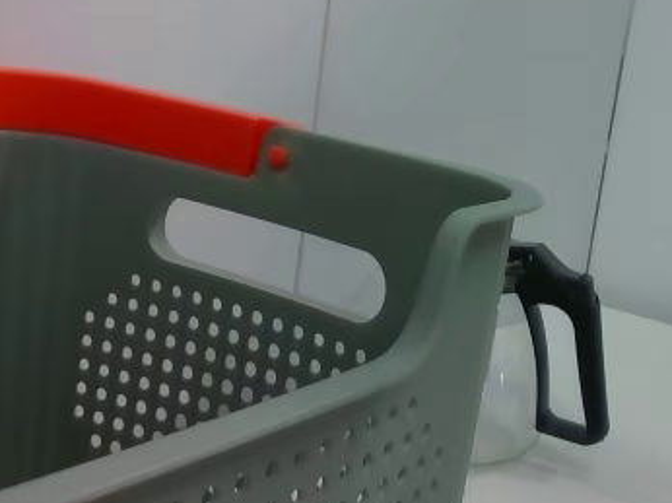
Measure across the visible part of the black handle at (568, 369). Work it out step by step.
Physical size ≈ 11.1 cm
Edges: (540, 245), (586, 443)
Apparent size = √((586 - 540)² + (443 - 245)²) = 203 px
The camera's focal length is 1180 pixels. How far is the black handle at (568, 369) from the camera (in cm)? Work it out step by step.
Distance = focal length × physical size / apparent size = 1180 × 11.1 / 203 = 64.5 cm
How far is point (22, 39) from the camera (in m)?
0.500
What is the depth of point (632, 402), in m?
0.770
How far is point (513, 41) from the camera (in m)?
0.850
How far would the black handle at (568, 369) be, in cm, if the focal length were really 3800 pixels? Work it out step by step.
Distance = focal length × physical size / apparent size = 3800 × 11.1 / 203 = 207.8 cm
